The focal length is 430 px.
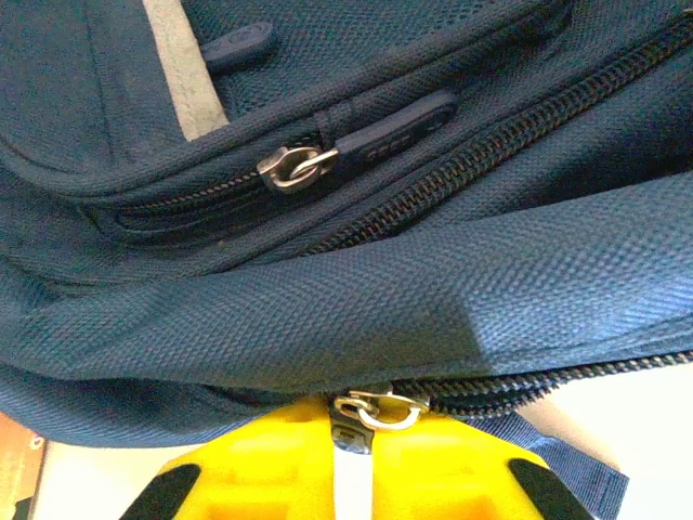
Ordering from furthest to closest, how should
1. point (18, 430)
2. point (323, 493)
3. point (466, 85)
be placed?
point (18, 430), point (466, 85), point (323, 493)

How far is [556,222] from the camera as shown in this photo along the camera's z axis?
7.8 centimetres

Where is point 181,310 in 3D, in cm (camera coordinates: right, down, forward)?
(-3.5, 1.1, 9.0)

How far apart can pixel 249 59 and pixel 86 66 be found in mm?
55

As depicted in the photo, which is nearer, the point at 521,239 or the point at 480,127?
the point at 521,239

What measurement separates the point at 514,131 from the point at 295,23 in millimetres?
69

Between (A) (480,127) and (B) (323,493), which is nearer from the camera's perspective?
(B) (323,493)

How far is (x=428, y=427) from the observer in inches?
2.96

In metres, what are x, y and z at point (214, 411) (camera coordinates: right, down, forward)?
(-0.033, 0.038, 0.107)

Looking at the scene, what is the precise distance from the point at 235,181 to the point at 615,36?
0.334ft

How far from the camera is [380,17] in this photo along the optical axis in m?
0.115

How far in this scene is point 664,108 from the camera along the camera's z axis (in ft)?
0.330

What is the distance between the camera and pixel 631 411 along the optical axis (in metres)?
0.209

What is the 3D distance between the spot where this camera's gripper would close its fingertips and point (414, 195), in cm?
5.4

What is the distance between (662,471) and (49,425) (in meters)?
0.254

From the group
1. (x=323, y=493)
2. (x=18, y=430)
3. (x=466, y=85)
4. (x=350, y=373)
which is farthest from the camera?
(x=18, y=430)

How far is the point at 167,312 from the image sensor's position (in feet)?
0.300

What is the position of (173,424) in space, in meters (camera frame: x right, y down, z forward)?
(-0.045, 0.043, 0.111)

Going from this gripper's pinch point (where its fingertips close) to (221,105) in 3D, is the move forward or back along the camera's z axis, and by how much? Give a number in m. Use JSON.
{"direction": "forward", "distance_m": 0.024}

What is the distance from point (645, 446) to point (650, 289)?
0.610 ft

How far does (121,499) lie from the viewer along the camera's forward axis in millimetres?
198

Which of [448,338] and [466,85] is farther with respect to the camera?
[466,85]

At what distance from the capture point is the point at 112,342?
0.092 meters

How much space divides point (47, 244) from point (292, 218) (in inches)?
2.72

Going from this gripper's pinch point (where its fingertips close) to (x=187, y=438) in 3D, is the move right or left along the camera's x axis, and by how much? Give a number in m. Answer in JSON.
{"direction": "left", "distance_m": 0.043}

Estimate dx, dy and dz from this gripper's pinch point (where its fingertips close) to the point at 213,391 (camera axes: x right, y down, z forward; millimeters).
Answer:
(-34, -2, 11)

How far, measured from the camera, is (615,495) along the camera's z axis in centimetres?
19.9
